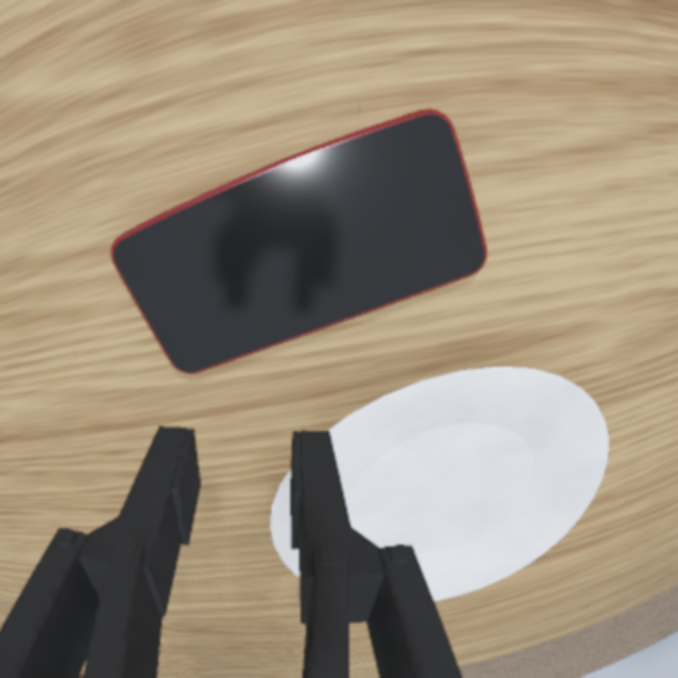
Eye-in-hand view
the plate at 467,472 approach depth from the fingertips: 7.1 centimetres
wrist-cam vertical offset from the gripper's centerline to the plate: 7.9 centimetres down
hand lateral shift for the plate: 11.9 centimetres to the right
lateral gap from the fingertips to the surface at 509,48: 10.2 centimetres to the right
offset from gripper axis to the phone: 2.1 centimetres to the right; 5.0 centimetres up
pre-approach TCP alignment for the surface at 587,567: 29.9 centimetres to the right; 23.2 centimetres down
required lateral move for the surface at 463,419: right
axial distance tip to the surface at 587,567: 7.5 centimetres
